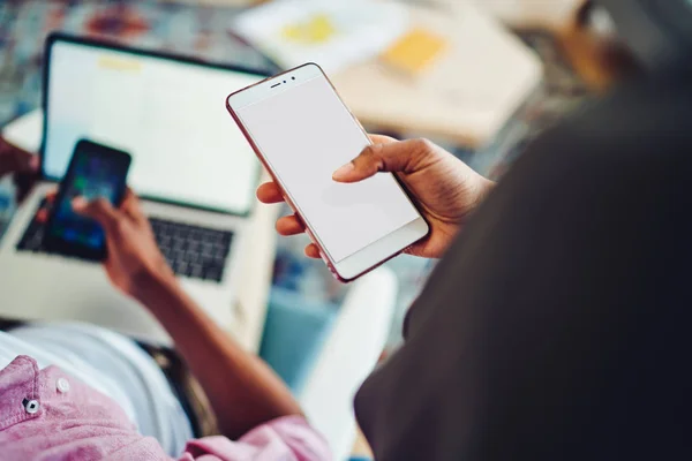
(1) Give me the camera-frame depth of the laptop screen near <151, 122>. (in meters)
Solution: Roughly 0.92 m.
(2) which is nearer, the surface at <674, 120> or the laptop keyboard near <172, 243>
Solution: The surface at <674, 120>.
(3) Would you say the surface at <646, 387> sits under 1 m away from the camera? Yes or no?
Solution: Yes.
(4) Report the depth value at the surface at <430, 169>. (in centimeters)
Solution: Roughly 73 cm.
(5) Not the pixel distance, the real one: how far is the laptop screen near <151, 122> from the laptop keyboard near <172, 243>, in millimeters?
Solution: Roughly 147 mm.
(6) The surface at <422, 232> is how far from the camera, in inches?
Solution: Roughly 29 in.
